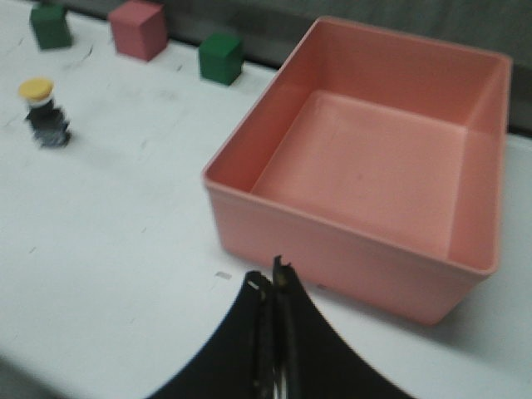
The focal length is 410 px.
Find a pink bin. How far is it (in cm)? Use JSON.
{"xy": [361, 170], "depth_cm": 49.4}
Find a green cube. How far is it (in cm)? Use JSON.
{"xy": [220, 51], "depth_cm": 58.0}
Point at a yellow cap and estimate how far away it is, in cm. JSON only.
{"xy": [36, 89], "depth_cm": 46.6}
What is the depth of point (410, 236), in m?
0.430
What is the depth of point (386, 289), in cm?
34.8
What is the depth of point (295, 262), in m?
0.375
